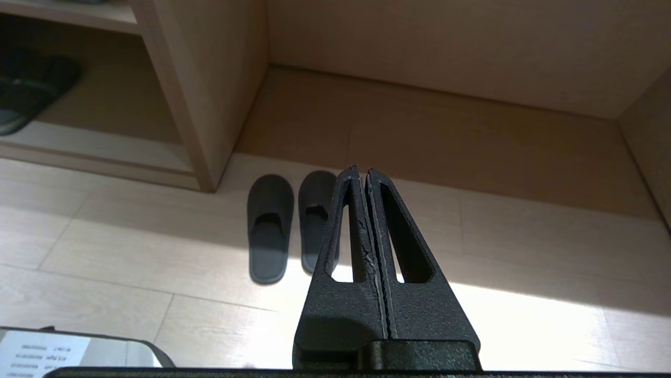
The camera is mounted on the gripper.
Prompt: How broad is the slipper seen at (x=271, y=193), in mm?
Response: About 95 millimetres.

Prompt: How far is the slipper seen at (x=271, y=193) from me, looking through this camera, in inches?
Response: About 31 inches.

